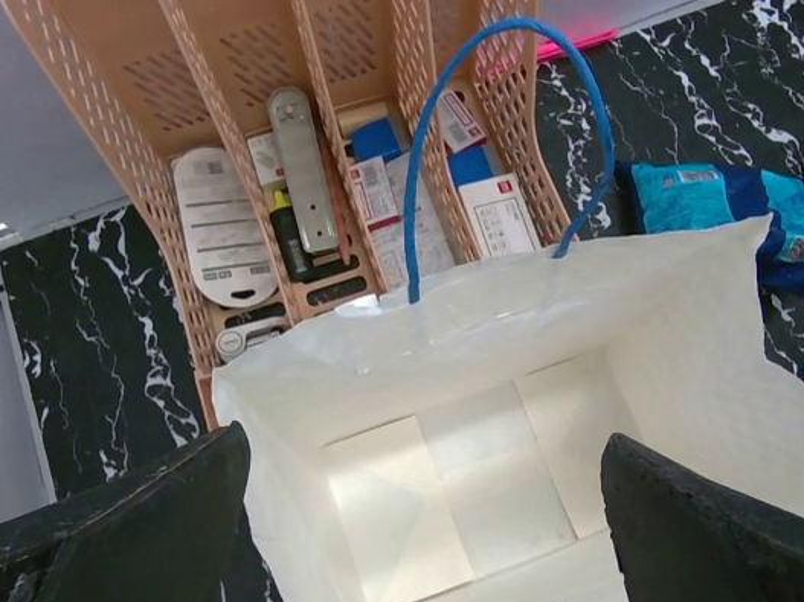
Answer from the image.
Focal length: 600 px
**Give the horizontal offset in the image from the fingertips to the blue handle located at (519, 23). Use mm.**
Should be 32mm to the right.

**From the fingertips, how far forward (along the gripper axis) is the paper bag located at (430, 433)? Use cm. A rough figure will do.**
Still 22cm.

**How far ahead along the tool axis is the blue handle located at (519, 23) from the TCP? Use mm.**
The blue handle located at (519, 23): 144mm.

